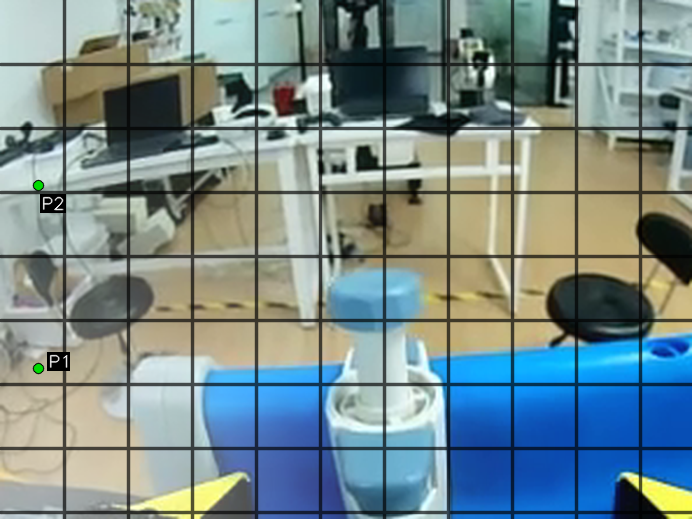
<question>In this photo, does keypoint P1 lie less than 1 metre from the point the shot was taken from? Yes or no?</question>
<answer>No</answer>
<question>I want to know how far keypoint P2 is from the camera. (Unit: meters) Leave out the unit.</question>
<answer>1.63</answer>
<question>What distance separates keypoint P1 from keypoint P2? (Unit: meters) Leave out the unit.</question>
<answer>0.81</answer>
